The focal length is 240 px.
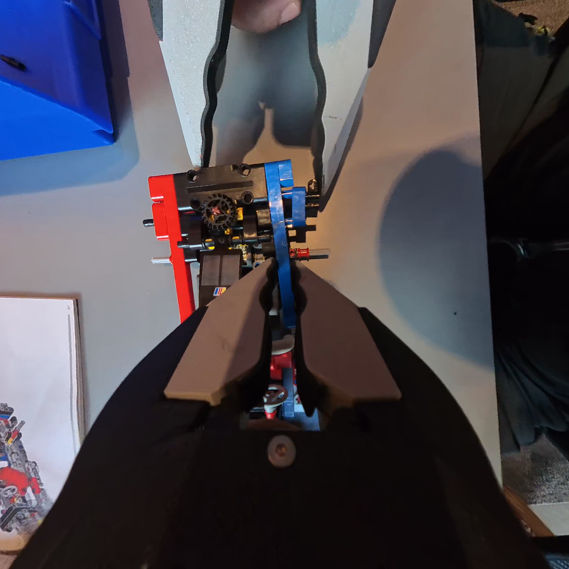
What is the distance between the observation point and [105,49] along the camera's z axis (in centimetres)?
18.7

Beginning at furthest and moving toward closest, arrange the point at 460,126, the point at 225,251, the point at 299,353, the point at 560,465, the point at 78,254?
the point at 560,465 > the point at 78,254 > the point at 460,126 > the point at 225,251 > the point at 299,353

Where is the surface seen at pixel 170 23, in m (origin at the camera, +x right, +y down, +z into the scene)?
(-0.050, -0.115, 0.105)

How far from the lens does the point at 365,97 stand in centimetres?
17.8

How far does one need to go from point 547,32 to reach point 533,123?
10.4cm

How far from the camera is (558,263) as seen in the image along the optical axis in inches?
7.86

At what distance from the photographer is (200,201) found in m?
0.14

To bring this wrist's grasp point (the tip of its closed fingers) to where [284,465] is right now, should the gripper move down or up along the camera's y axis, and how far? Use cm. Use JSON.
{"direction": "down", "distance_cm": 5.2}

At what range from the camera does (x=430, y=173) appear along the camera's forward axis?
18.0 centimetres

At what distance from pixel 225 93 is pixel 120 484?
0.760ft

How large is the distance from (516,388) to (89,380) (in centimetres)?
45.8

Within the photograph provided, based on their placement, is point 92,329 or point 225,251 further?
point 92,329

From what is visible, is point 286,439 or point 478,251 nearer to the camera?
point 286,439

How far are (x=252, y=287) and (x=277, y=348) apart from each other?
0.159 ft

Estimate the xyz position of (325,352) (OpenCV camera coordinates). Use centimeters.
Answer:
(1.3, 2.2, 7.6)

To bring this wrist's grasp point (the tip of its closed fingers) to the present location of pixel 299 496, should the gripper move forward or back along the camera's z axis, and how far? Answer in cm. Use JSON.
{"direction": "back", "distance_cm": 10.9}

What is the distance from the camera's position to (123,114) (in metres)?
0.19

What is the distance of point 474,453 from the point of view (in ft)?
0.17

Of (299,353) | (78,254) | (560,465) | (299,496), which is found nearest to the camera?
(299,496)

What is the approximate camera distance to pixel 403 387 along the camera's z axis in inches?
2.61

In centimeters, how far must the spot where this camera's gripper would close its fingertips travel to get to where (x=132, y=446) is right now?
11.6

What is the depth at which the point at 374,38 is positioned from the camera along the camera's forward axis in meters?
0.11

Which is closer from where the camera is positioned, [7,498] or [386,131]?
[386,131]

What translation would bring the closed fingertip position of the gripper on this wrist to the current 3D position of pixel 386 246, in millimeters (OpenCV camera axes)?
(80, -15, 35)

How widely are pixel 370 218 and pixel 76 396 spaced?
0.961 ft

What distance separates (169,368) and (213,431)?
0.087 feet

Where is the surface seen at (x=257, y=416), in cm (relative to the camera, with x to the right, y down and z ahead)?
(-1.8, 8.8, 15.9)
